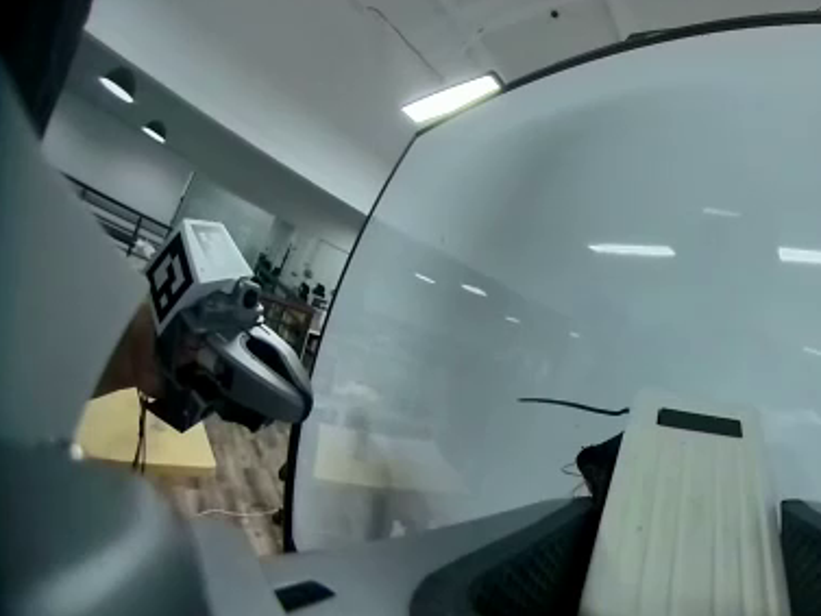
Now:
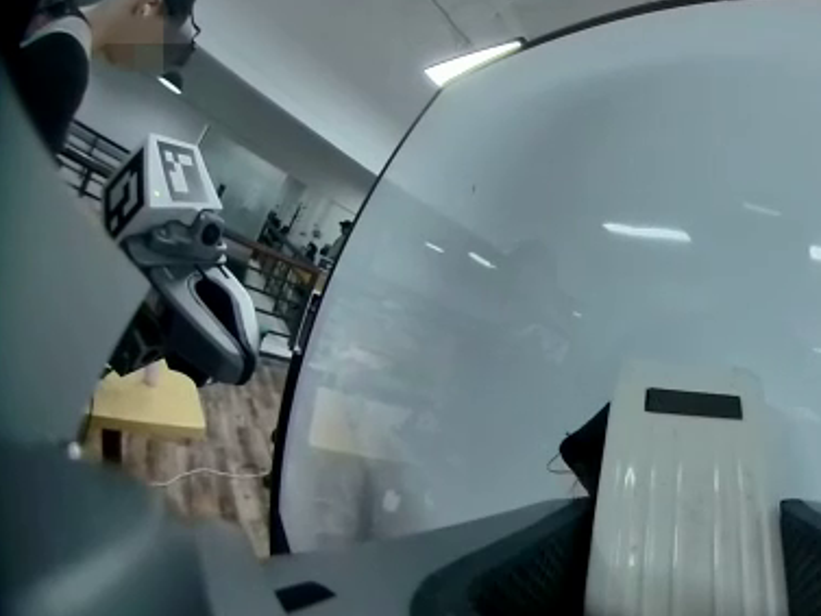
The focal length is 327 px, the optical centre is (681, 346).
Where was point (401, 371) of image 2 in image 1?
[394, 396]
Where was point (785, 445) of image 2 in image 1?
hidden
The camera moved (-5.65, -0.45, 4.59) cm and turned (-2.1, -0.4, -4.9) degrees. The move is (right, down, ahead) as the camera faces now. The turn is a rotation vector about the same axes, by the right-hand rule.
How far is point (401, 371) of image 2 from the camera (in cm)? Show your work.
In image 1: (394, 396)
Lens distortion: too large to triangulate
Estimated depth ~ 22.8 cm
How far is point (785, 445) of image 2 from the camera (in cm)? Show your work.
In image 1: hidden, so can't triangulate
Estimated depth ~ 12.3 cm
